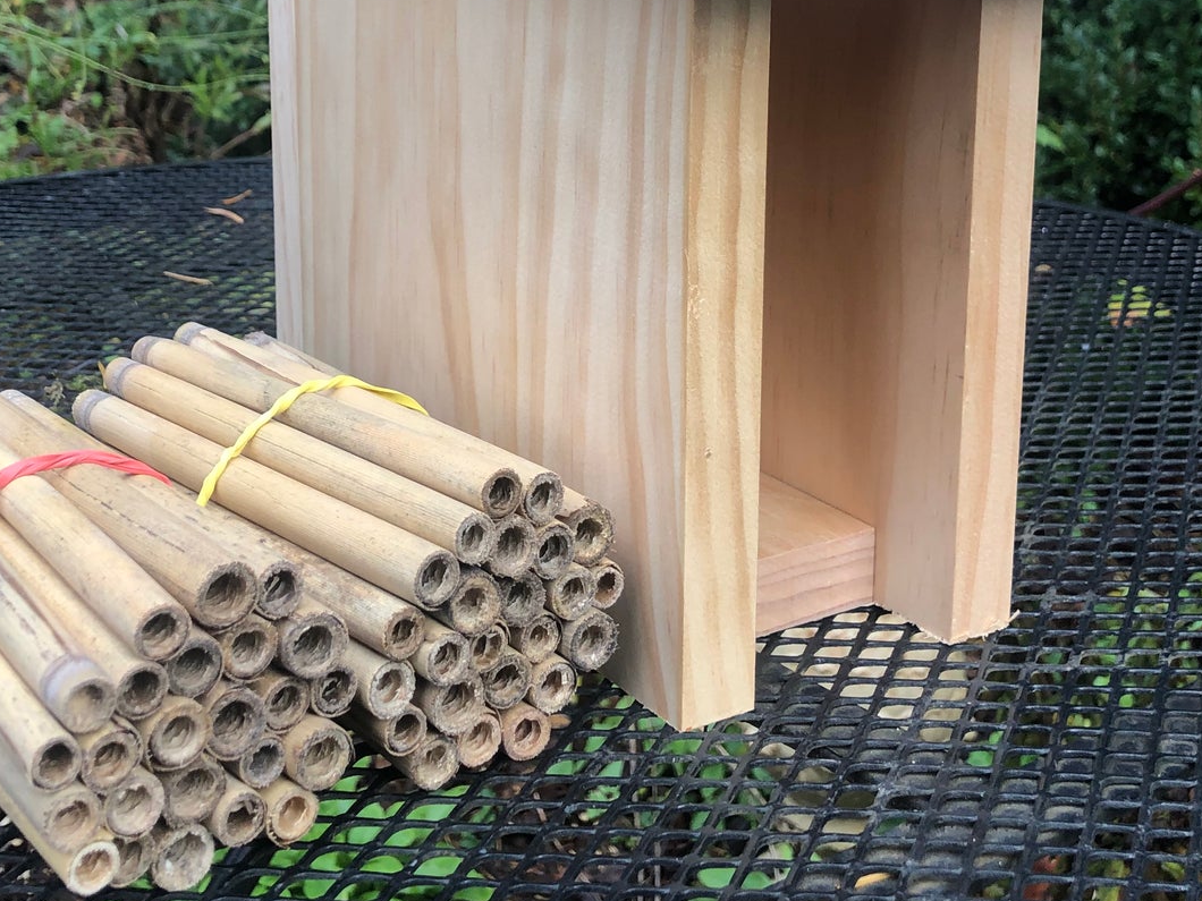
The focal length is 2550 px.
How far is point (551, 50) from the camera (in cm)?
47.9
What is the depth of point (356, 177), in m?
0.56
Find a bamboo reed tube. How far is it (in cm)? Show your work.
Pixel: (279, 502)
Edge pixels: (74, 402), (449, 589)
Apparent size = sqrt((449 - 74)^2 + (589 - 402)^2) = 419 px
Real size ≈ 7.6 cm
Depth = focal length * real size / apparent size = 2550 * 7.6 / 419 = 46.3 cm
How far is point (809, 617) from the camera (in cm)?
49.8
